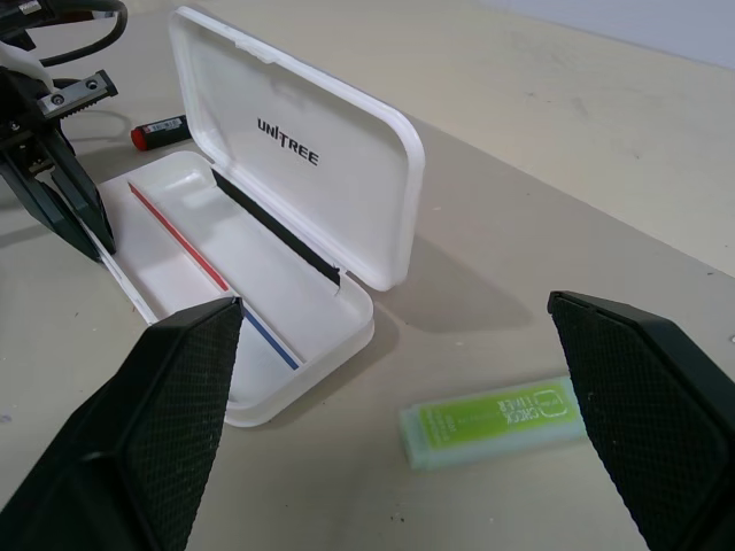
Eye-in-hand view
camera depth of the surface at [302, 382]: 20.5cm.
the surface at [222, 378] z-depth: 8.8cm.
the surface at [168, 466] depth from viewpoint: 6.4cm.
the surface at [533, 427] depth: 19.4cm.
the surface at [485, 519] distance from the surface at [134, 383]: 15.5cm.
the surface at [107, 340] distance to camera: 23.5cm.
